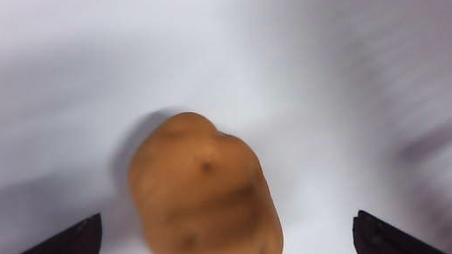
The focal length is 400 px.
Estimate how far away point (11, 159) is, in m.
0.229
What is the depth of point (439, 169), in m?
0.296
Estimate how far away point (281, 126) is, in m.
0.276
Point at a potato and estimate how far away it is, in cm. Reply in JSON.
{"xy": [206, 202], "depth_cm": 19.0}
